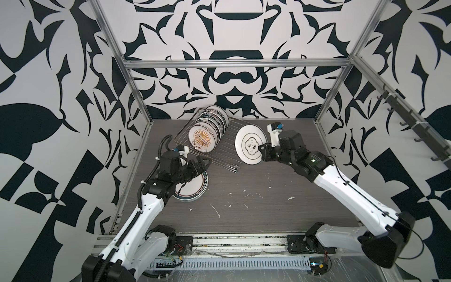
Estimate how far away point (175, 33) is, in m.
0.84
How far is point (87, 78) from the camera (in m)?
0.71
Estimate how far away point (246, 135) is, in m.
0.80
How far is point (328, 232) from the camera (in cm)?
60.7
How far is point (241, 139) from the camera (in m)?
0.82
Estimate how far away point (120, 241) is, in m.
0.42
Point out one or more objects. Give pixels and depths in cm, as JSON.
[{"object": "aluminium frame crossbar", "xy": [126, 63], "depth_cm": 93.1}]
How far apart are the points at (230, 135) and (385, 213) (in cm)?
80.4
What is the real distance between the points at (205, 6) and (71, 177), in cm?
85.5
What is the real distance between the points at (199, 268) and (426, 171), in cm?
94.0
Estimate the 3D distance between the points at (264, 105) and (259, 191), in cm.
56.8
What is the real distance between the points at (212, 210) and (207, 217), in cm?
3.8
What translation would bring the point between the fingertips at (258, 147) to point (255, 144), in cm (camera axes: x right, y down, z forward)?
-1.2, -1.2, 1.0
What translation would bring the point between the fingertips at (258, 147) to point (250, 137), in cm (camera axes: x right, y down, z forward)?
-3.1, -4.3, 2.3
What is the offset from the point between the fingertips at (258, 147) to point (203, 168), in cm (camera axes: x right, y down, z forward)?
-22.5, 7.8, -7.7
